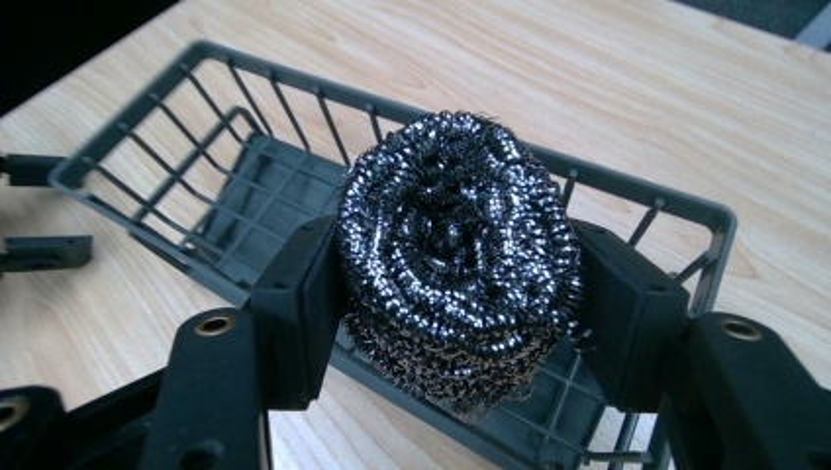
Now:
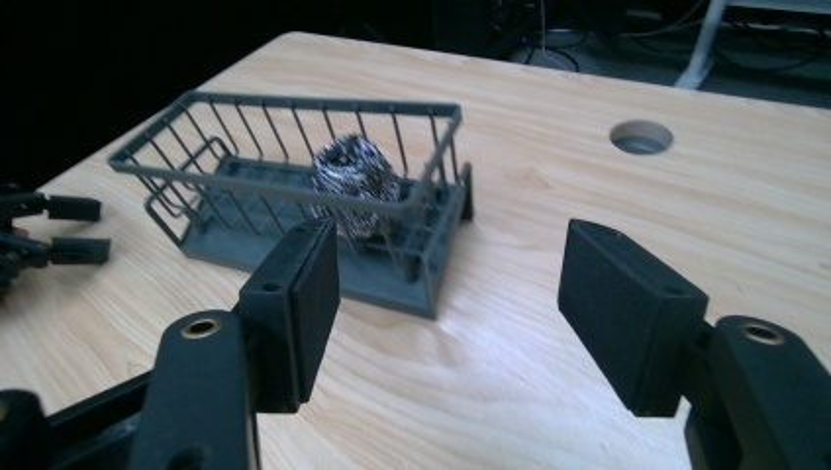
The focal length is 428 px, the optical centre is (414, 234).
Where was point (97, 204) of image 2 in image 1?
[75, 165]
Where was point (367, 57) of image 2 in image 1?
out of view
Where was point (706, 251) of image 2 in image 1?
out of view
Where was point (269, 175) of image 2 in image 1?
[320, 188]
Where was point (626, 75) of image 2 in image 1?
out of view
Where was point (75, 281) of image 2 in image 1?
[48, 285]
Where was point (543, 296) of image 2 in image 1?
out of view
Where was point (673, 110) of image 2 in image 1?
out of view
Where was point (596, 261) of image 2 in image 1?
on the gripper
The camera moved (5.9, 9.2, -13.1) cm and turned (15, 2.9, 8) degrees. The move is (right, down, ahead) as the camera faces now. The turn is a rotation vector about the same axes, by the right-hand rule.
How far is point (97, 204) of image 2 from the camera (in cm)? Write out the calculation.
Match in image 1: (75, 165)
Lens distortion: small
Without the rotation = (75, 165) rotated by (-15, -2.9, -8) degrees = (37, 329)
Disparity in y = 329 - 204 = 125 px
Pixels from centre = 329 - 234 = 95 px
Depth = (focal length × move down - pixels from centre × move ahead) / disparity = (428 × 9.2 - 95 × (-13.1)) / 125 = (3937.6 - (-1244.5)) / 125 = 5182.1 / 125 = 41.5 cm
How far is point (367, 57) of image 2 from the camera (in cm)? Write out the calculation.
Match in image 1: out of view, so can't triangulate
Depth by eye ≈ 56.0 cm
